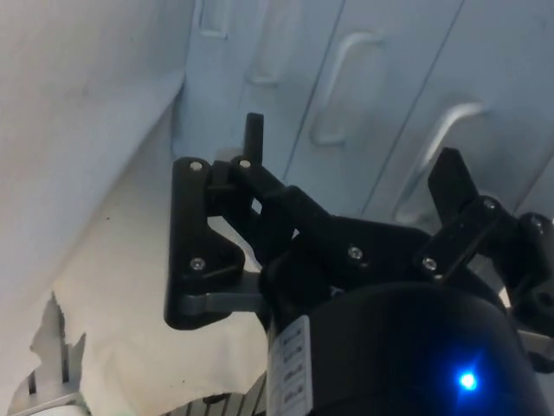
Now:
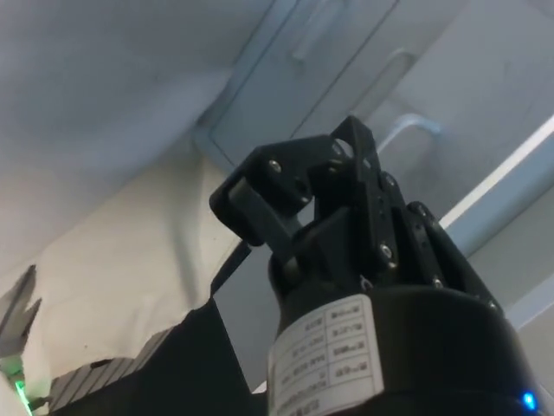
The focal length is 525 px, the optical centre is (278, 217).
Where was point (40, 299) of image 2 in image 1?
[84, 334]
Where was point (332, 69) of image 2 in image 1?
[249, 36]
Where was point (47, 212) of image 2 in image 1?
[33, 247]
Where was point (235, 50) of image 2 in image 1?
[177, 47]
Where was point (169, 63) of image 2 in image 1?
[93, 76]
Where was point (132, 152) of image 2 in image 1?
[93, 175]
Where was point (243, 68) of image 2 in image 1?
[193, 65]
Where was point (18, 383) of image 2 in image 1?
out of view
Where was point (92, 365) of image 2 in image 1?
[205, 400]
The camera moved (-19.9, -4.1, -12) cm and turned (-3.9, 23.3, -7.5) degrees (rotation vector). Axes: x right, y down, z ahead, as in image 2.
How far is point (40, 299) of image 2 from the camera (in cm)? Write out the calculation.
Match in image 1: (84, 334)
Lens distortion: small
Without the rotation = (84, 334) rotated by (3.9, -23.3, 7.5) degrees = (-233, 275)
Disparity in x = -233 − 40 = -273 px
Pixels from centre = -233 − 278 = -511 px
Depth = (focal length × move right − pixels from centre × move ahead) / disparity = (525 × (-19.9) − (-511) × (-12)) / (-273) = (-10447.5 − 6132) / (-273) = -16579.5 / (-273) = 60.7 cm
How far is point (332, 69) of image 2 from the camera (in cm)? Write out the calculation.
Match in image 1: (249, 36)
Lens distortion: small
Without the rotation = (249, 36) rotated by (3.9, -23.3, 7.5) degrees = (45, -45)
Disparity in x = 45 − 332 = -287 px
Pixels from centre = 45 − 278 = -233 px
Depth = (focal length × move right − pixels from centre × move ahead) / disparity = (525 × (-19.9) − (-233) × (-12)) / (-287) = (-10447.5 − 2796) / (-287) = -13243.5 / (-287) = 46.1 cm
